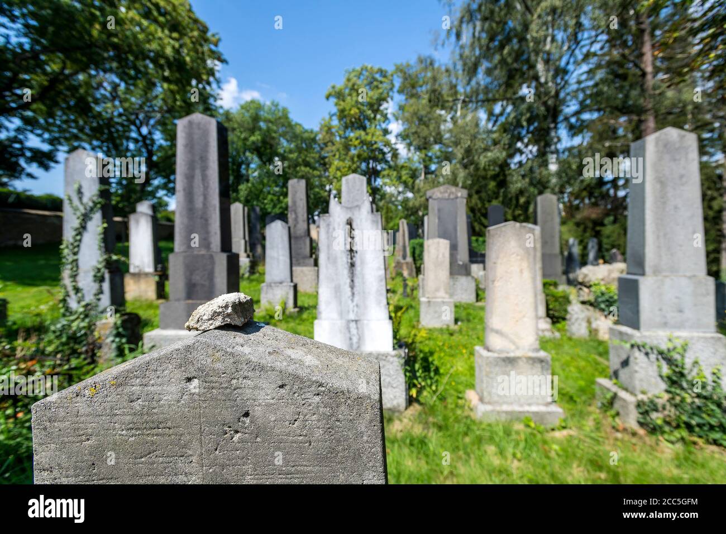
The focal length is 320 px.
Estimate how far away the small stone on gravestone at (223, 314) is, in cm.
127.6
